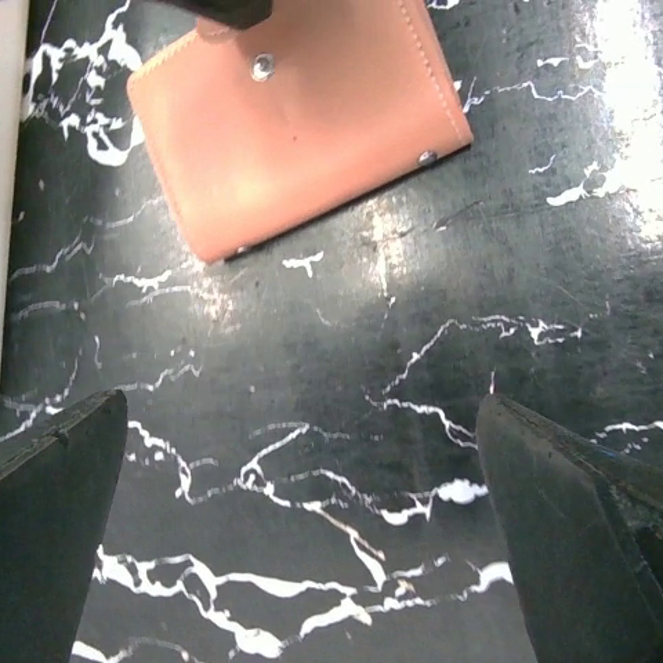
Moving straight along its axis, the tool tip reaches the level of the card holder at x=296, y=109 after 0.10 meters.
